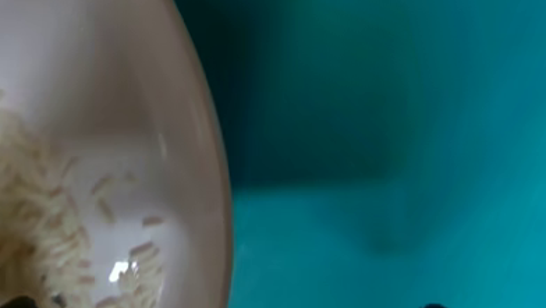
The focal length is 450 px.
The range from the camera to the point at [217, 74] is 9.4 centimetres.
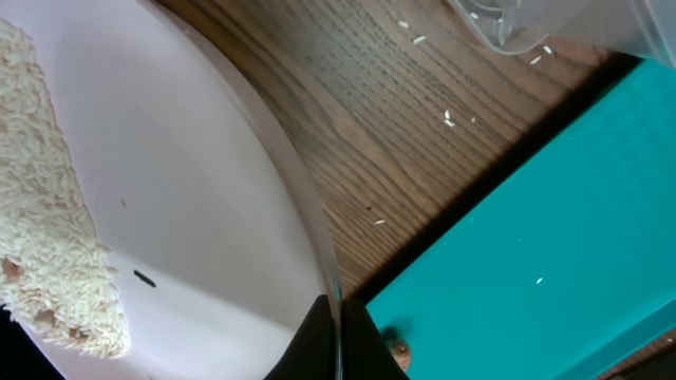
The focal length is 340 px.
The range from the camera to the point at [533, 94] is 20.1 centimetres.
